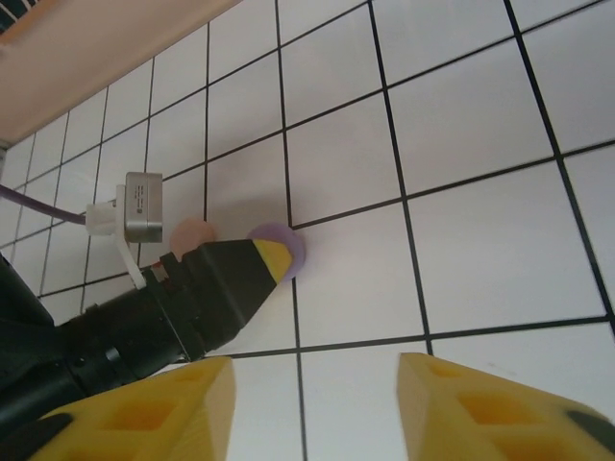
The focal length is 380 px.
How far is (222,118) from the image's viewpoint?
408 mm

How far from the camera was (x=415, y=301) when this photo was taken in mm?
259

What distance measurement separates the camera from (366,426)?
25.4cm

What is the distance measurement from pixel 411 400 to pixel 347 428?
20.2cm

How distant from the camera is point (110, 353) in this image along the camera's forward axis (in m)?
0.205

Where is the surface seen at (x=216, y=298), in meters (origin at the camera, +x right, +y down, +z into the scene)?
(-0.053, 0.037, 0.221)

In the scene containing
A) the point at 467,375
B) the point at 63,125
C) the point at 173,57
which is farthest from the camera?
the point at 63,125

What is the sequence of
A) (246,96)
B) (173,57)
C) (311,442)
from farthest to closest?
(173,57)
(246,96)
(311,442)

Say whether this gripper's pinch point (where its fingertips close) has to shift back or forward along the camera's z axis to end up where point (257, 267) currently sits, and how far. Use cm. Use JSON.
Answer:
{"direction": "forward", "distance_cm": 15.5}

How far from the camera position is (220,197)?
38.0cm

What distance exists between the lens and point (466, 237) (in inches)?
9.94

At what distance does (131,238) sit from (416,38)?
0.885ft

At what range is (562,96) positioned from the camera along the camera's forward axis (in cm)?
24.4

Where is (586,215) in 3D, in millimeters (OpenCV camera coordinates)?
(165, -11, 222)

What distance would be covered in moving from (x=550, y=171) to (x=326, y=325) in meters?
0.183

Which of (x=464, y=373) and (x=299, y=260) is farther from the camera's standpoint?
(x=299, y=260)

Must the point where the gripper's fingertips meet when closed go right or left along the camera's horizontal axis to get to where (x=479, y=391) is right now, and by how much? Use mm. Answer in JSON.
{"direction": "right", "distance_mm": 30}

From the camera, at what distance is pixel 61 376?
0.645ft

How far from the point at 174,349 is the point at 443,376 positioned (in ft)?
0.578

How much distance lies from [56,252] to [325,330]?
0.426m

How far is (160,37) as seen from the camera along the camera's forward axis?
51.7 cm

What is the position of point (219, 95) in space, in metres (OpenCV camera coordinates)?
(-0.098, -0.155, 0.421)

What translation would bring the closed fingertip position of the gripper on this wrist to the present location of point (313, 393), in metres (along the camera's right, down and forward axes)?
(0.003, 0.083, 0.186)

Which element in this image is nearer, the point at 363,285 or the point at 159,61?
the point at 363,285

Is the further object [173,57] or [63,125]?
[63,125]

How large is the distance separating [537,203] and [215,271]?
20.3cm

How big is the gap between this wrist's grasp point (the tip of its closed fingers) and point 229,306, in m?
0.137
